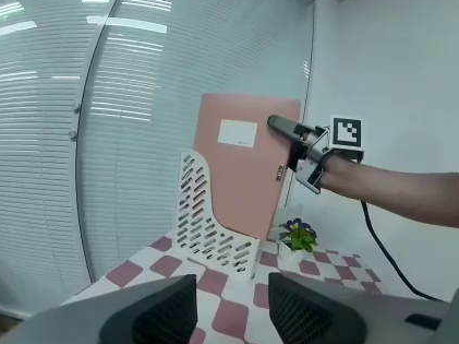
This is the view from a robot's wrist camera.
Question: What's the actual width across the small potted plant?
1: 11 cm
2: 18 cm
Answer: 1

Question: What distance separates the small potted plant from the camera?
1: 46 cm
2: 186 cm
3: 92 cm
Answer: 1

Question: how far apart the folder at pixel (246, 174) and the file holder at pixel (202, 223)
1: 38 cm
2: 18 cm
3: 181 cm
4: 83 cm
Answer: 2

